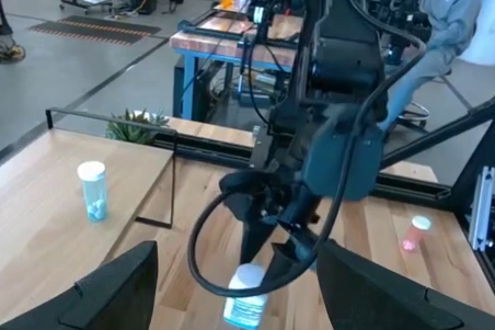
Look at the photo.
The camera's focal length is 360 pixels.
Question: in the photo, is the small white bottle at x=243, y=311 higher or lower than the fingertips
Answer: Lower

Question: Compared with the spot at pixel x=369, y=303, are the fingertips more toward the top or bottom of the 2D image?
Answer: Top

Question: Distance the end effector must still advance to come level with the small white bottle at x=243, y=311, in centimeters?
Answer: About 26.9 cm

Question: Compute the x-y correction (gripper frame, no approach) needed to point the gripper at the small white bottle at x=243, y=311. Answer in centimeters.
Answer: Right by 2.8 cm, then down by 22.7 cm

